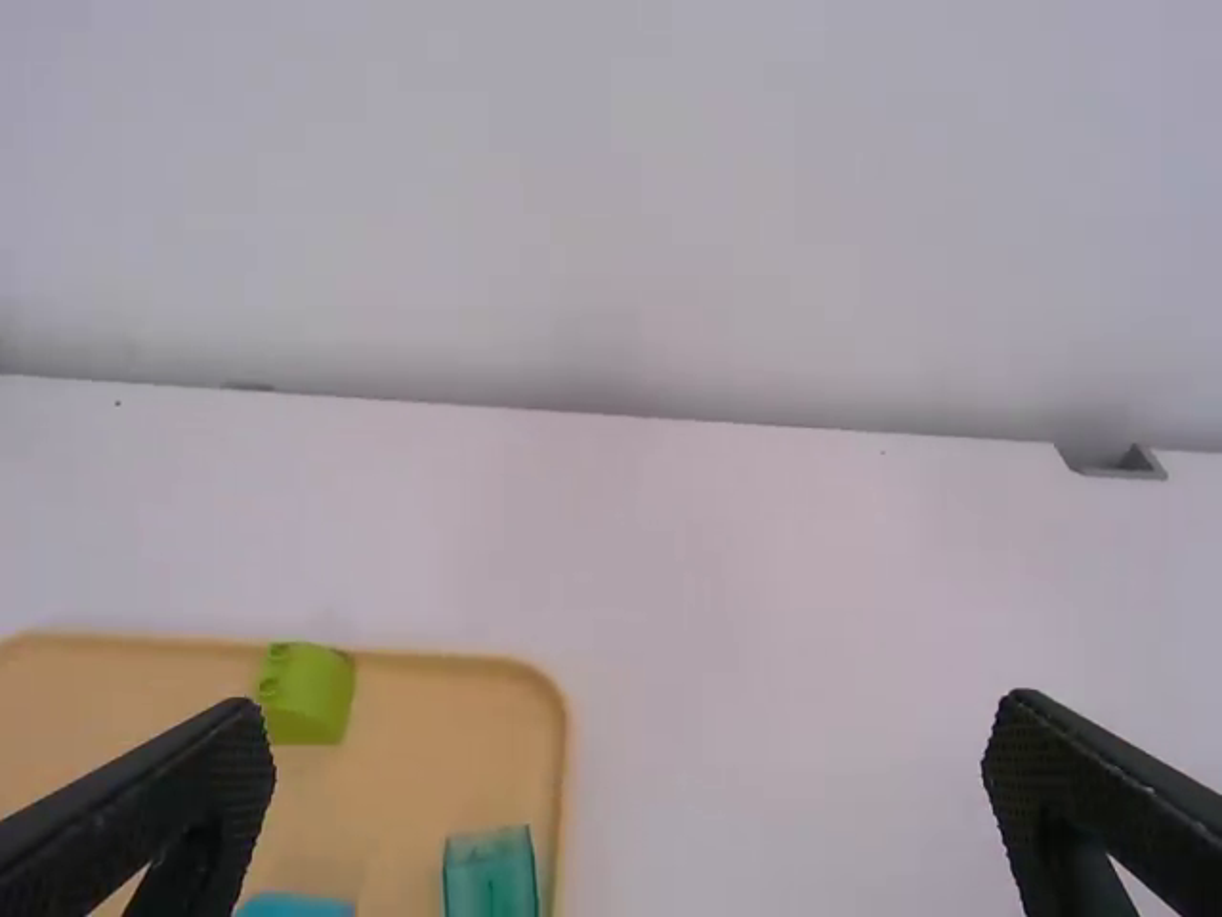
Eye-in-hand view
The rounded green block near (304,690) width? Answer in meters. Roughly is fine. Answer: 0.04 m
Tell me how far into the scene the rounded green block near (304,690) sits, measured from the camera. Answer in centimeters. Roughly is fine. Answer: 31 cm
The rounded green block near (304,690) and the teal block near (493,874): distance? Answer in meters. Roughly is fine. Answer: 0.11 m
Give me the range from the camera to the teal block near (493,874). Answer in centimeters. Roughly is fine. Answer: 28 cm
